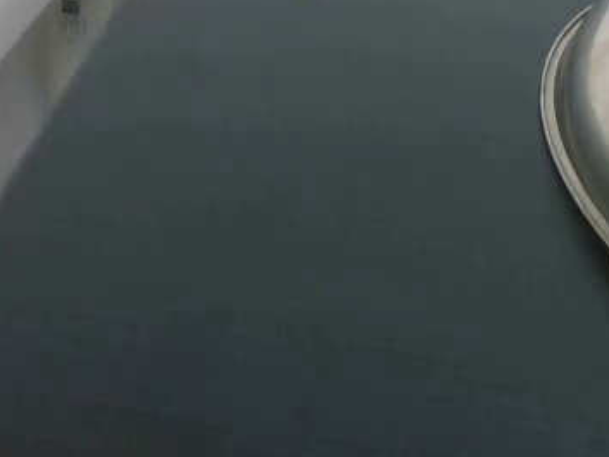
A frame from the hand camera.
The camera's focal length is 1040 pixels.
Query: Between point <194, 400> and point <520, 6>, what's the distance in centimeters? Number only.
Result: 19.6
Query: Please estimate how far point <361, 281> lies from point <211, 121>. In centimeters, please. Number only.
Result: 6.7
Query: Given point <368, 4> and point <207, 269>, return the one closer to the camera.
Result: point <207, 269>
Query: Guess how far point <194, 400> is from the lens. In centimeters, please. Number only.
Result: 21.6
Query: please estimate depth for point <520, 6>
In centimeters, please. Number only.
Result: 34.7
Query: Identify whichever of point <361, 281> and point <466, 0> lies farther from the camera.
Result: point <466, 0>
